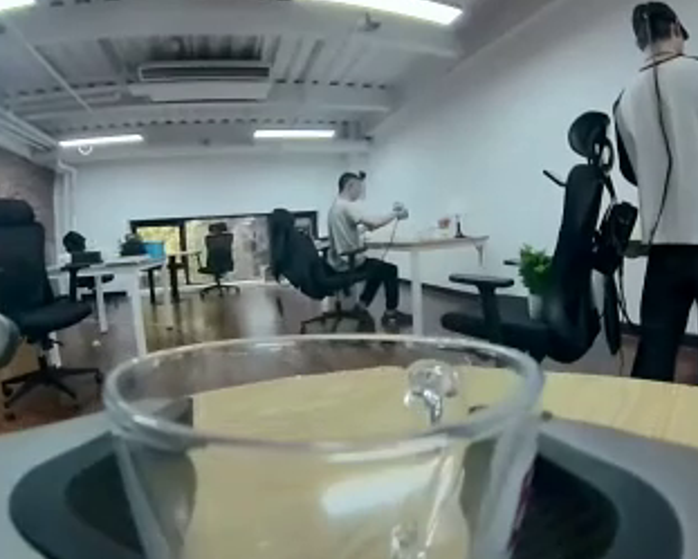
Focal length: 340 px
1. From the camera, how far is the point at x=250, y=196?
5.63 m.
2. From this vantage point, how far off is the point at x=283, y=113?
5.23 m.
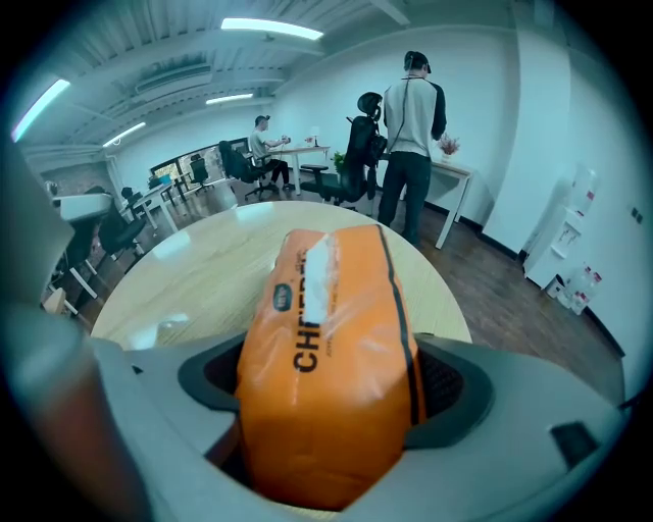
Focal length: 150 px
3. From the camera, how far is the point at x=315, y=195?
2.67 m.
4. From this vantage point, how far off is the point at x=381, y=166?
2.42 m.
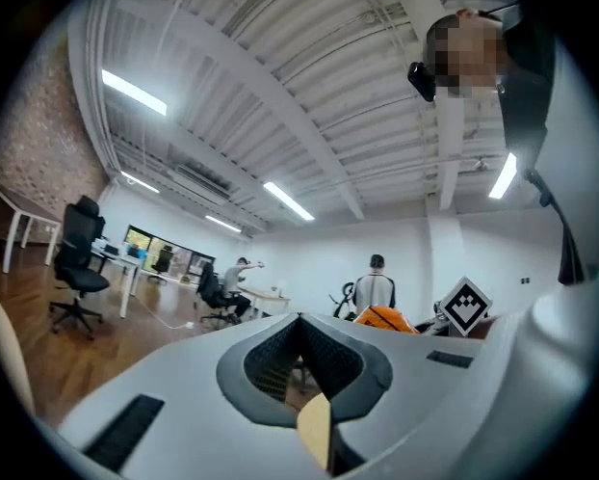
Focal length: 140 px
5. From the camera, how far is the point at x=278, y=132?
1.85 m.
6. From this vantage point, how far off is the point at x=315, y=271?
3.62 m.
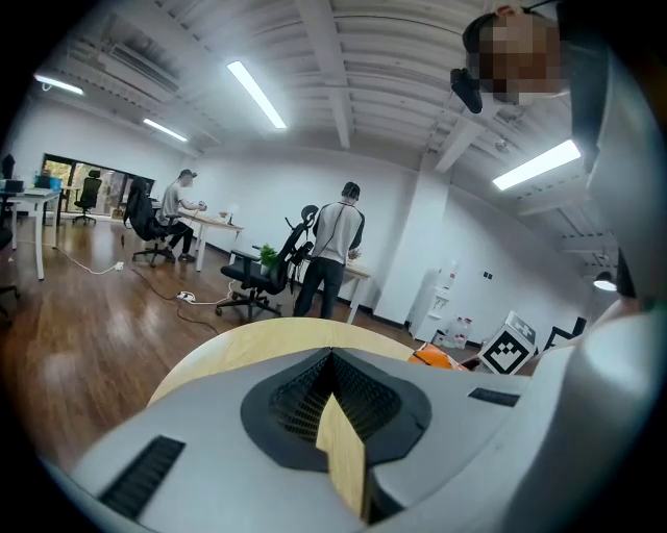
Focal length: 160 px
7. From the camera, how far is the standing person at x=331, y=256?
1.47 m.
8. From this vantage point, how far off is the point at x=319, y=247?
1.50 m.
